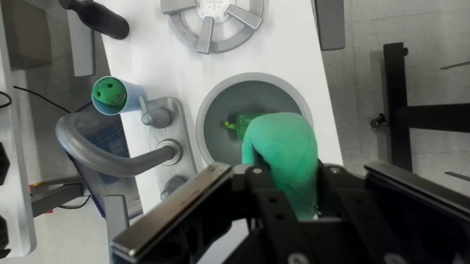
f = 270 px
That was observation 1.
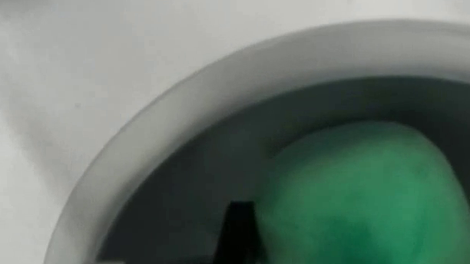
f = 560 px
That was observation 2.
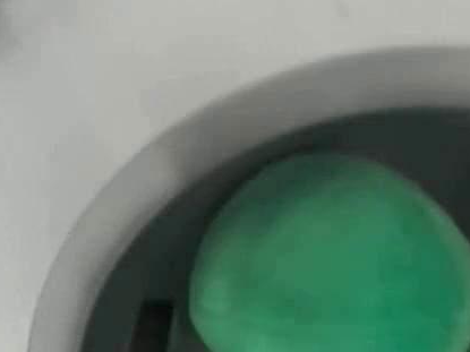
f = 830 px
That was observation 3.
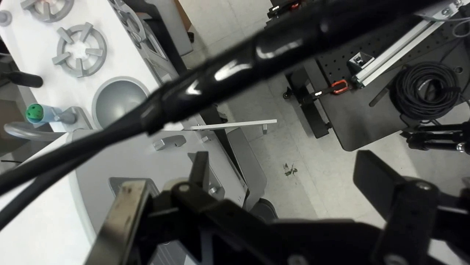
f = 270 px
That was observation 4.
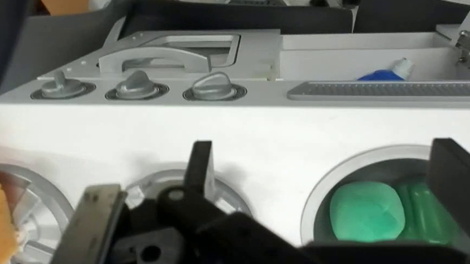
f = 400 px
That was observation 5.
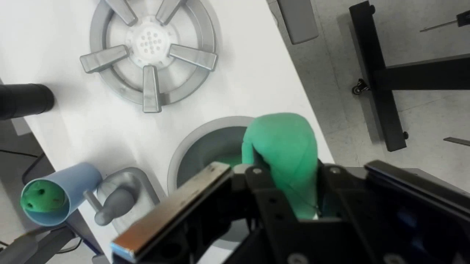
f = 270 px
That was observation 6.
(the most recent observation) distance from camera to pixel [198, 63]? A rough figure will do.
about 0.28 meters

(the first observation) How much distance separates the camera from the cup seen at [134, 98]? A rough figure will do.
about 0.35 meters

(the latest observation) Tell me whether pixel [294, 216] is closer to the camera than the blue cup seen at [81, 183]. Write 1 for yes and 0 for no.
1

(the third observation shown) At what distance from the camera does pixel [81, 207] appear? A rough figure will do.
about 0.17 meters

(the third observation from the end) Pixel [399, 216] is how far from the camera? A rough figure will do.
about 0.09 meters

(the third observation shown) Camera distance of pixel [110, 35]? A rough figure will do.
about 0.16 meters

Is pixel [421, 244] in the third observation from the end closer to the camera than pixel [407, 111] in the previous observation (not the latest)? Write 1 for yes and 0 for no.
1

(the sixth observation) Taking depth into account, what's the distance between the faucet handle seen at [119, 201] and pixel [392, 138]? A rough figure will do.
about 1.13 meters

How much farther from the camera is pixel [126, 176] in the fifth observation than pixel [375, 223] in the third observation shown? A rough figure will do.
0.20 meters

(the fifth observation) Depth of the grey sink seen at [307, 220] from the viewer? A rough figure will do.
about 0.34 meters

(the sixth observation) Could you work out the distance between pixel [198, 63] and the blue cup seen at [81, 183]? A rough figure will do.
about 0.17 meters

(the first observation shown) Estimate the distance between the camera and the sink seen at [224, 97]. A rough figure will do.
about 0.39 meters

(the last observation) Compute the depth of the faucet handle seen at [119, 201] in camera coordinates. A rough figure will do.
about 0.27 meters

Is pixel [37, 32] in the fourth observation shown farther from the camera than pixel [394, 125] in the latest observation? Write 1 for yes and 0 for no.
0

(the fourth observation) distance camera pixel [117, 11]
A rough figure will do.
about 0.70 meters

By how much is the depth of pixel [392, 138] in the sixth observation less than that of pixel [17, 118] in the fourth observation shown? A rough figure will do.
0.51 meters

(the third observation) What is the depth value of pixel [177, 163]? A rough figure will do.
about 0.16 meters

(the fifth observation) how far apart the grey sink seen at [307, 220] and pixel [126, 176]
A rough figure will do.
about 0.16 meters

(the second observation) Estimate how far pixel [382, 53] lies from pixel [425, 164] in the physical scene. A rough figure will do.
about 0.03 meters

